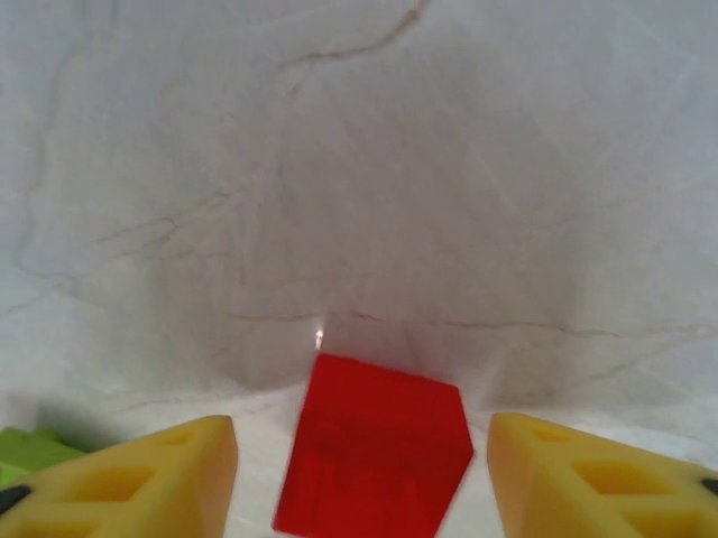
The image puts the small red brick at a depth of 0.08 m.
